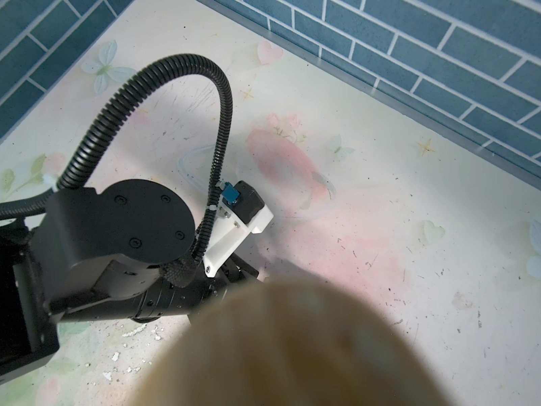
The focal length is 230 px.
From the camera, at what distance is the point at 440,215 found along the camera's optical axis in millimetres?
347

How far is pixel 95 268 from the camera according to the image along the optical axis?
0.436ft

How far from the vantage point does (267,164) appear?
0.403m

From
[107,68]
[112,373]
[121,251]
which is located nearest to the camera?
[121,251]

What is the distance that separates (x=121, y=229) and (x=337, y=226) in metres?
0.298

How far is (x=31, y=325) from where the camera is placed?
134 millimetres

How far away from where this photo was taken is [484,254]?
32.5cm

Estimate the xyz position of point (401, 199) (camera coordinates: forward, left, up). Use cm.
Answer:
(36.1, -21.8, 0.5)

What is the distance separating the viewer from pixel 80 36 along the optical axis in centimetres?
53.8

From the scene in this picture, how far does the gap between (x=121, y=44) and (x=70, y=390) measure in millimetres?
581

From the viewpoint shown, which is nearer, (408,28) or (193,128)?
(408,28)

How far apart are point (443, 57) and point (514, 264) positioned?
12.29 inches

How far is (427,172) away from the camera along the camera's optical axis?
36.7cm

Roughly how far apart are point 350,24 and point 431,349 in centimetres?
48.6

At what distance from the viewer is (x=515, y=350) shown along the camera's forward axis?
289mm

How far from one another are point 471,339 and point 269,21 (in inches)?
24.82

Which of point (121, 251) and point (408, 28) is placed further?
point (408, 28)

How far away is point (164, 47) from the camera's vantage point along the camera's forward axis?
494mm

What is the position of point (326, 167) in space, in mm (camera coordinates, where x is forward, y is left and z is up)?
(390, -99, 57)

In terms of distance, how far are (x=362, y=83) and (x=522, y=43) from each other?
8.74 inches

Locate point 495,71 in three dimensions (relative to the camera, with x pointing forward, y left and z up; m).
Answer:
(0.291, -0.309, 0.168)

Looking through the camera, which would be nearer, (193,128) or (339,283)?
(339,283)

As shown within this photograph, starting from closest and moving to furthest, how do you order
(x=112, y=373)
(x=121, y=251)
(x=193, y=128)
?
(x=121, y=251) → (x=112, y=373) → (x=193, y=128)
